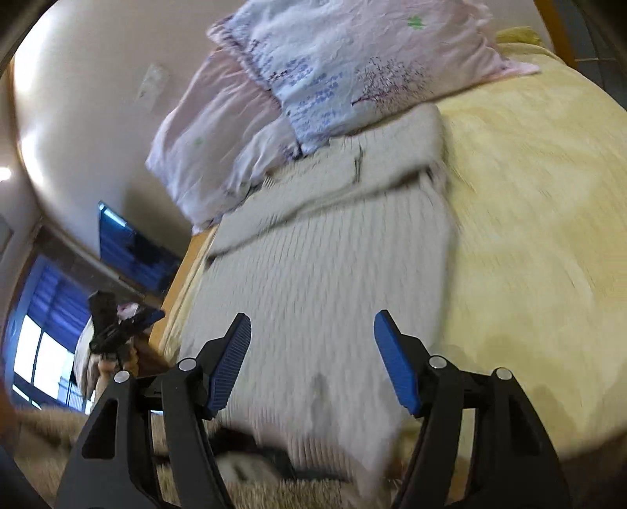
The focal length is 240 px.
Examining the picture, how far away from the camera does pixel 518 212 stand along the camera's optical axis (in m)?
0.134

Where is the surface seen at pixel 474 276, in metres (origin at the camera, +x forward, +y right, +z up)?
(0.139, 0.112, -0.015)

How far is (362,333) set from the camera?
6.97 inches

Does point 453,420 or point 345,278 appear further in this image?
point 345,278

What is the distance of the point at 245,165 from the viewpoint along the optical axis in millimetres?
518

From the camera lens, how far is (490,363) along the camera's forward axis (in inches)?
4.02

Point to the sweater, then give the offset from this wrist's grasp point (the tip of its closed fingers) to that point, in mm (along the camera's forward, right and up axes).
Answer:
(321, 274), offset (118, 8, 16)

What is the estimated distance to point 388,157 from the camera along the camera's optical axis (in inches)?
10.94

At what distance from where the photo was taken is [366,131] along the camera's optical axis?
1.222ft

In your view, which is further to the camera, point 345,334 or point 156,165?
point 156,165

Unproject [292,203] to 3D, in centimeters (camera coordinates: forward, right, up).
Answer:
(39.4, -3.4, 8.5)

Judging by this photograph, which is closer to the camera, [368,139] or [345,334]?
[345,334]

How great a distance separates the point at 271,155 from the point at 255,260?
0.252 meters

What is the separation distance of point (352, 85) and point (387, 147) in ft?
0.416

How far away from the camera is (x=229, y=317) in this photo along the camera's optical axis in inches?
12.80

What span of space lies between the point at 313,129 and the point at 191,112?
0.306 m

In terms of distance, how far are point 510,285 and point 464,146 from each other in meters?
0.168

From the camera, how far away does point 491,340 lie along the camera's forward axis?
0.109m
